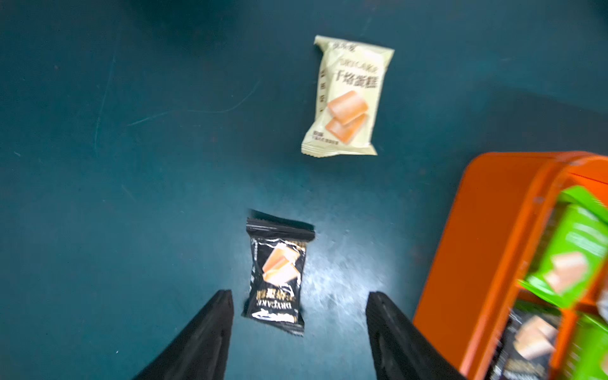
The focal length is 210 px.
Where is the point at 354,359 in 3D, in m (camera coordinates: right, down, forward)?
(0.046, 0.142, 0.185)

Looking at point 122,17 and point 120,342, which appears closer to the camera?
point 122,17

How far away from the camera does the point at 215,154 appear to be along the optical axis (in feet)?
0.544

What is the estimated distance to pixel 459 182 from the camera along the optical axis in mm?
164

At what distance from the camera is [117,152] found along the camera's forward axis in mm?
167

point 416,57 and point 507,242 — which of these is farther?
point 416,57

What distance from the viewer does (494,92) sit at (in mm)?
155

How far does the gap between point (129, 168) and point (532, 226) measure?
266mm

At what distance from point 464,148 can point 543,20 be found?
95mm

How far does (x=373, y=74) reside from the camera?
14.1 centimetres

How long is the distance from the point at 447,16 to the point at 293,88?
0.118 metres

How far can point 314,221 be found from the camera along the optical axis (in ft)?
0.560

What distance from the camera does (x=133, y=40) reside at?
157 mm

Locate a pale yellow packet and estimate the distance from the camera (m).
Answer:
[345, 98], 0.141 m

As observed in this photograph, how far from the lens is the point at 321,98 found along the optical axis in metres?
0.152

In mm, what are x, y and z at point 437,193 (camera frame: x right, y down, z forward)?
(106, 6, 165)

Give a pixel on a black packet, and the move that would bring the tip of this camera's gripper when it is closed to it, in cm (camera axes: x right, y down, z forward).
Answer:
(278, 273), offset (-1.7, 1.1, 6.4)

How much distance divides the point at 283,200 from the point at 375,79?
10.4 cm
